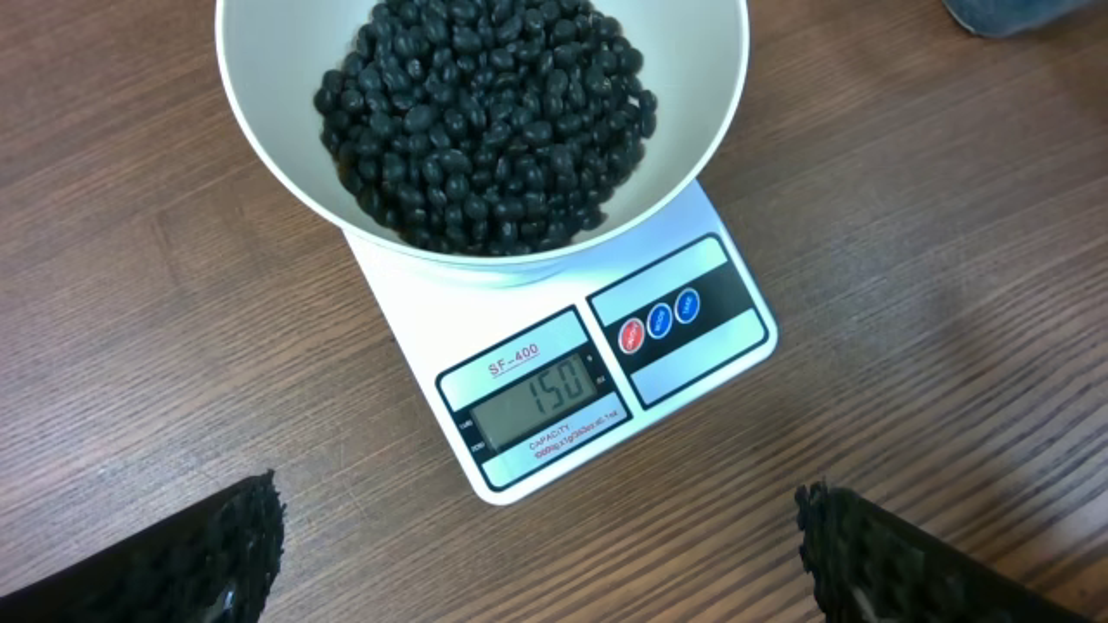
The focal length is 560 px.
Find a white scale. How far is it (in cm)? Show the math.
Position in the image: (556, 360)
Endpoints: (416, 377), (722, 224)
Apparent size = sqrt((722 - 416)**2 + (377 - 224)**2) = 342 px
Physical size ~ 15.2 cm
Depth = focal length * physical size / apparent size = 560 * 15.2 / 342 = 24.9 cm
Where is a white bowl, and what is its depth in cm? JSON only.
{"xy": [283, 37], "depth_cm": 20.1}
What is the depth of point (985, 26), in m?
0.299
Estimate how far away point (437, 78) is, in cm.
22.8
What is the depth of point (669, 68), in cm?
22.5
